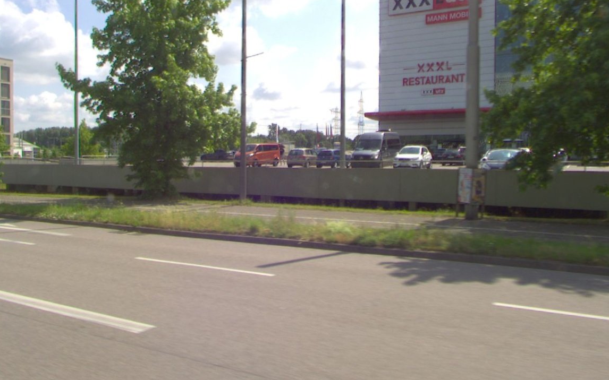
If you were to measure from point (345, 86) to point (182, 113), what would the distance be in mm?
7330

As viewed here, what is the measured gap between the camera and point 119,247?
33.1 feet

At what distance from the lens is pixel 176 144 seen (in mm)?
19817

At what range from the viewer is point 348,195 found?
2231 centimetres

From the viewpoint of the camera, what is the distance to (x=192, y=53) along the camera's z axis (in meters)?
19.7

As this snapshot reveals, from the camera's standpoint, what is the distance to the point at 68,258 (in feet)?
28.7

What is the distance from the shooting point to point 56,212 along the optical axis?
14783mm

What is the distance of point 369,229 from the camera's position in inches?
427

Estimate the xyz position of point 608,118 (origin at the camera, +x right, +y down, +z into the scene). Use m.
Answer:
(6.56, -1.50, 11.71)

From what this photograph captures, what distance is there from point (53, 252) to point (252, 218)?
15.1 ft

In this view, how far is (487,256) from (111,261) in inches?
245

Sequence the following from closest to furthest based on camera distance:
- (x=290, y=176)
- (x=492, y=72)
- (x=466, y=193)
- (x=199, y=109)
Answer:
1. (x=466, y=193)
2. (x=199, y=109)
3. (x=290, y=176)
4. (x=492, y=72)

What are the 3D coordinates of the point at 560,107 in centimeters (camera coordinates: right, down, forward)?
(568, -179, 1196)

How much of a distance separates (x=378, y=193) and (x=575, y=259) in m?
13.3

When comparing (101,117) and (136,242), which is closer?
(136,242)

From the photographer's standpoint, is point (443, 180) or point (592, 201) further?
point (443, 180)

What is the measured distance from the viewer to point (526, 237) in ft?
35.4

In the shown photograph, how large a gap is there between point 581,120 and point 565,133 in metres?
2.86

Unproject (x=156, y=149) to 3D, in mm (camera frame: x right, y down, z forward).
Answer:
(-5789, -1513, 19933)

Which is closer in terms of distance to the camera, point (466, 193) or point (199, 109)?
point (466, 193)

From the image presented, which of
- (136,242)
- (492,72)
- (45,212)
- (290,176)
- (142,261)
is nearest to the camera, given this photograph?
(142,261)

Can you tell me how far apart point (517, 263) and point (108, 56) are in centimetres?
1707

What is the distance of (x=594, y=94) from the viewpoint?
35.3ft
